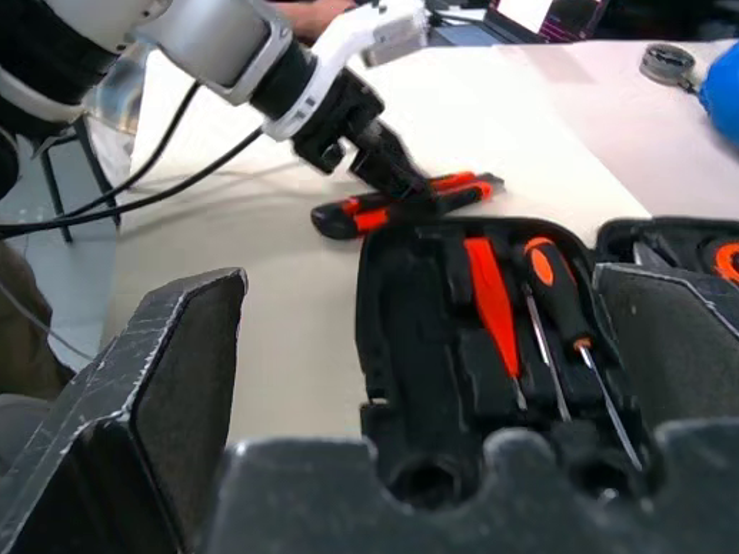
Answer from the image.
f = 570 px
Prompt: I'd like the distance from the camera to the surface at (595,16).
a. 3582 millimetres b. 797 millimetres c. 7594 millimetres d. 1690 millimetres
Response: b

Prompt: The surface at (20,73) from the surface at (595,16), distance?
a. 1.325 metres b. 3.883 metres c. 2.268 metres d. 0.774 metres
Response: d

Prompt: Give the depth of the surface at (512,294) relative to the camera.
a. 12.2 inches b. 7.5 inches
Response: a

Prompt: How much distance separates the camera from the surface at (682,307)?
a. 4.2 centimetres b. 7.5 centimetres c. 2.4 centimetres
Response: b

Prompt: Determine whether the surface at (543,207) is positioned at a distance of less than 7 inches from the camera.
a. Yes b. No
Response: b

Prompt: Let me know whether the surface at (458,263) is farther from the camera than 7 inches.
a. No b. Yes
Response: b

